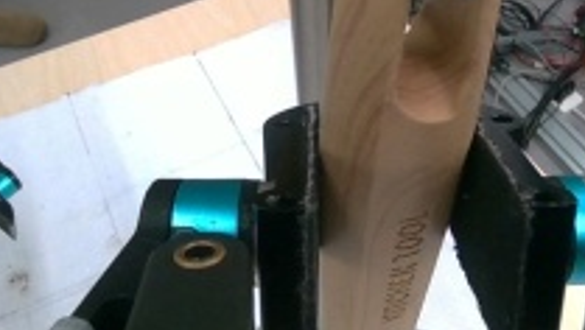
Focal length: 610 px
Is the spot at pixel x=166, y=309 set back farther from the camera than the wooden handle at x=404, y=118? (Y/N)
N
distance from the spot at pixel x=166, y=309 to the wooden handle at x=404, y=118, in inches? Digits only.
1.6
Checking: how far is the spot at pixel x=569, y=325 from my camera right now, in inches? Digits only.
16.7
